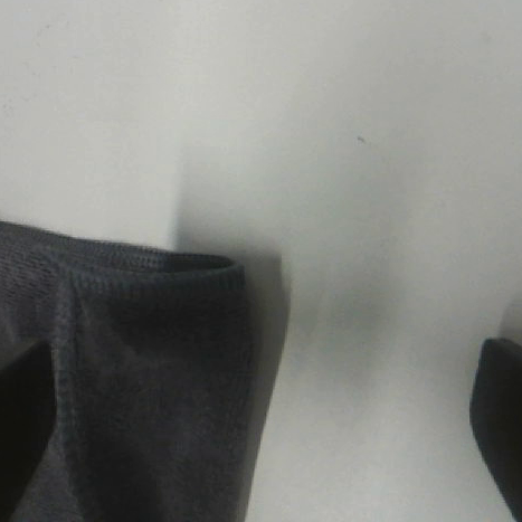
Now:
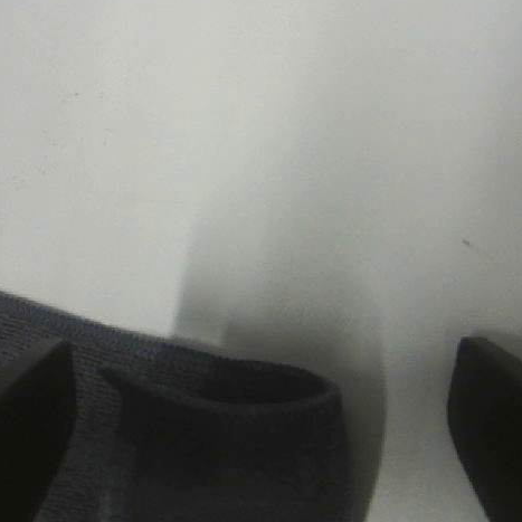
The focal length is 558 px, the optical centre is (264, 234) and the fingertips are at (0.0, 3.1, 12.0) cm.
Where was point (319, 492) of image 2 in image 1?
[219, 349]
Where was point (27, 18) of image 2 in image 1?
out of view
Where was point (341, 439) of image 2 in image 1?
[235, 306]
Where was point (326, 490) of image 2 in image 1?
[226, 347]
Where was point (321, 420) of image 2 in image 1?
[214, 287]
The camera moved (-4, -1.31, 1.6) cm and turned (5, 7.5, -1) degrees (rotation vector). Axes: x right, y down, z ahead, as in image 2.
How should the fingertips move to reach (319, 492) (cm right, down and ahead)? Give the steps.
In image 1: (219, 349)
Lens distortion: small
Without the rotation = (219, 349) rotated by (-5, -7.5, 1) degrees = (140, 402)
Shift in x = 140 - 319 = -179 px
Pixels from centre = 140 - 264 = -124 px
Depth = (focal length * move right - pixels from centre * move ahead) / shift = (558 * (-4) - (-124) * 1.6) / (-179) = (-2232 - (-198.4)) / (-179) = -2033.6 / (-179) = 11.4 cm
Right of the camera = (x - centre x) * depth / focal length = (319 - 264) * 11.4 / 558 = 1.1 cm
Down from the camera = (y - centre y) * depth / focal length = (492 - 234) * 11.4 / 558 = 5.3 cm
From the fingertips = (right, down, depth) - fingertips = (1.1, 5.3, 11.4) - (0.0, 3.1, 12.0) = (1.1, 2.2, -0.6) cm
Would the fingertips close on that exact spot? maybe
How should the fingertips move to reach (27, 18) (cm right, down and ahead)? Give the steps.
In image 1: out of view, so can't triangulate
Depth ≈ 17.6 cm
Right of the camera = (x - centre x) * depth / focal length = (27 - 264) * 17.6 / 558 = -7.5 cm
Down from the camera = (y - centre y) * depth / focal length = (18 - 234) * 17.6 / 558 = -6.8 cm
From the fingertips = (right, down, depth) - fingertips = (-7.5, -6.8, 17.6) - (0.0, 3.1, 12.0) = (-7.5, -9.9, 5.6) cm
Would the fingertips close on that exact spot? no
